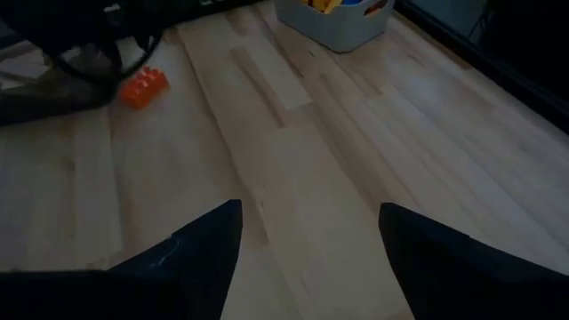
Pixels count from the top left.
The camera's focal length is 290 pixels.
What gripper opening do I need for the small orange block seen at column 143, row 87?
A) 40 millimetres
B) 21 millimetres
A) 40 millimetres
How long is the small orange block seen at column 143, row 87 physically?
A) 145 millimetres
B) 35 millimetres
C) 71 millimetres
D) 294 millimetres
C) 71 millimetres
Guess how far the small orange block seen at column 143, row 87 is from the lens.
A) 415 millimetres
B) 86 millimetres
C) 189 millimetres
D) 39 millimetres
A) 415 millimetres
